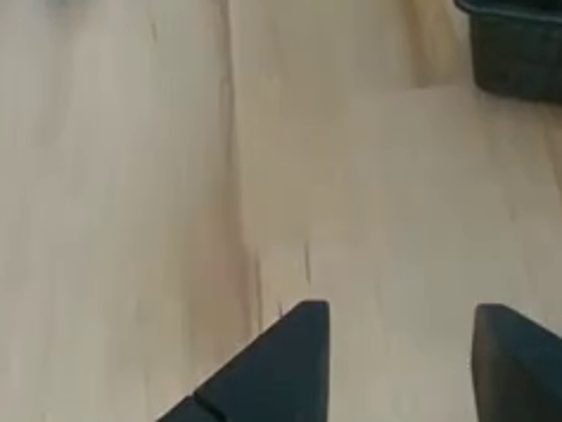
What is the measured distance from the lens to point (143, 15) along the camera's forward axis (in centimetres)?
32.9

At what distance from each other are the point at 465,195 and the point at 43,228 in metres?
0.148

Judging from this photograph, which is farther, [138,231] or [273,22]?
[273,22]

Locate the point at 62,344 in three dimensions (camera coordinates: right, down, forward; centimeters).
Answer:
(-6.8, 4.2, 24.8)

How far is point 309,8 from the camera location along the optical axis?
1.069 ft

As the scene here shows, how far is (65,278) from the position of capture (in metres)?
0.262

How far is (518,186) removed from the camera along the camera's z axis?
10.63 inches

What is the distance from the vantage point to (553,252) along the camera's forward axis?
0.255m

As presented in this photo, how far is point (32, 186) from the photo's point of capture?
0.929ft

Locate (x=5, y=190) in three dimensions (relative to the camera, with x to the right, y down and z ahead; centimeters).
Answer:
(-9.8, -0.7, 28.3)

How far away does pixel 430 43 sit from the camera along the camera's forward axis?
310mm

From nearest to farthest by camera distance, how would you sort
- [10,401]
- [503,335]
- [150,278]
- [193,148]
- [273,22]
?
[503,335] < [10,401] < [150,278] < [193,148] < [273,22]

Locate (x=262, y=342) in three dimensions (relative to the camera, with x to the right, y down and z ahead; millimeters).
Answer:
(-2, 15, 89)

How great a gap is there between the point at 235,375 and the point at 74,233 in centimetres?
20.3

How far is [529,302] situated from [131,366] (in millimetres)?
128

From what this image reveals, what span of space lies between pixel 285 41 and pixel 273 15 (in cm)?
1.7

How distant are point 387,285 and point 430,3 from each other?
13.7cm

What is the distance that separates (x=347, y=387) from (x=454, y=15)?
0.169m

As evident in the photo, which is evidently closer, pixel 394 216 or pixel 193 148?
pixel 394 216

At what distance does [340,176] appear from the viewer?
10.92 inches

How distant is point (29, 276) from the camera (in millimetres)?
263

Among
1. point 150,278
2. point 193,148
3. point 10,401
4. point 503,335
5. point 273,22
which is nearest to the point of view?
point 503,335
